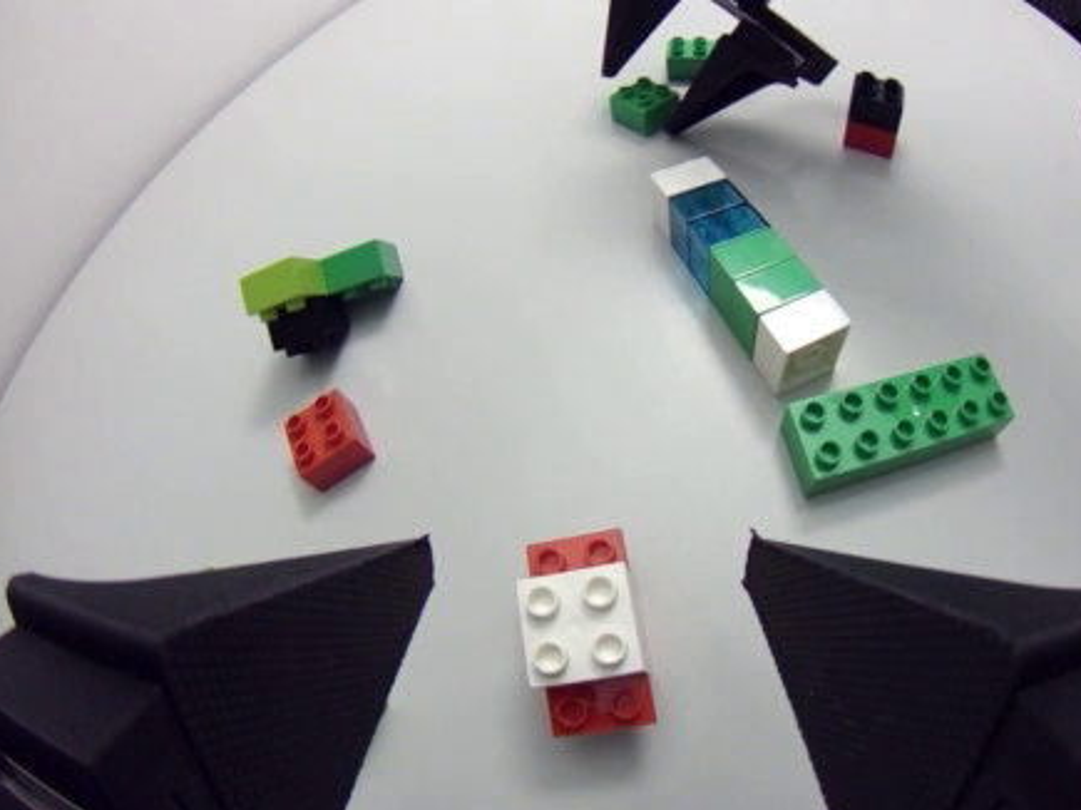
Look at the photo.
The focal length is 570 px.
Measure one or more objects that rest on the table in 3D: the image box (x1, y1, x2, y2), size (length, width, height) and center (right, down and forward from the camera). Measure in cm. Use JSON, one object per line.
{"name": "white blue green block", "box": [651, 157, 850, 393], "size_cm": [11.5, 3.8, 3.2], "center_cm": [8.4, -5.6, 22.7]}
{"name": "small green lego brick", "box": [708, 256, 820, 355], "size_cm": [3.4, 3.3, 3.2], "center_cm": [9.1, -4.3, 21.7]}
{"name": "red lego brick", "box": [283, 390, 375, 492], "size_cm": [3.4, 3.2, 2.3], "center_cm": [-9.3, 1.6, 23.9]}

